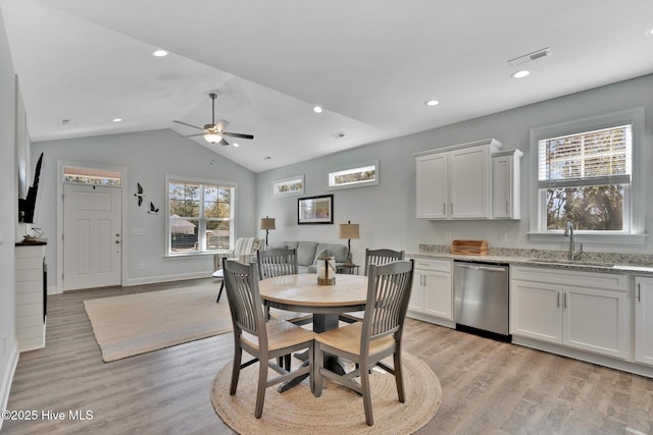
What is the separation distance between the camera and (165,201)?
6812mm

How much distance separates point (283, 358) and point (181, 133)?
593cm

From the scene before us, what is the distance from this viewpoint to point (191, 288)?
6.02 meters

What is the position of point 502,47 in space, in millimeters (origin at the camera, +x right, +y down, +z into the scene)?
(1385, -1341, 2514)

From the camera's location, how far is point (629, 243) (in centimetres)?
306

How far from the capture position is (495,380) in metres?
2.56

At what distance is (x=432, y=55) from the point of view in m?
2.65

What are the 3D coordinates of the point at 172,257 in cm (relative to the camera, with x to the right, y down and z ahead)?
(-331, 86, 688)

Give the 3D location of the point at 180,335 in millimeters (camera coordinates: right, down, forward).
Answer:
(-1614, 1305, 3521)

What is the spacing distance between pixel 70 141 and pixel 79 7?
4.67m

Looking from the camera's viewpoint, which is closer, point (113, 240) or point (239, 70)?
point (239, 70)

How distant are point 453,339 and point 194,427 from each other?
2.67 metres

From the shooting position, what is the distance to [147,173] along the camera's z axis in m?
6.57

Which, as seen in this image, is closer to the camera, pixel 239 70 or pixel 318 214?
pixel 239 70

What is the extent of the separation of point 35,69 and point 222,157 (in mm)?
4712

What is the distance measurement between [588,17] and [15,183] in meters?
4.92

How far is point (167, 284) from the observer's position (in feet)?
21.1

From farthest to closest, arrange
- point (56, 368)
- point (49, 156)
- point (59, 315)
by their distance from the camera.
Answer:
point (49, 156) > point (59, 315) > point (56, 368)

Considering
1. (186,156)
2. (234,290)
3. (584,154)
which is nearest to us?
(234,290)

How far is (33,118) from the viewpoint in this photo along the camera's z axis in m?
4.30

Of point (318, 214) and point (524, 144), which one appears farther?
point (318, 214)

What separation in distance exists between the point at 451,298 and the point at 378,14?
308 centimetres

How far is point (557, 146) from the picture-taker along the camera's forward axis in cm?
357
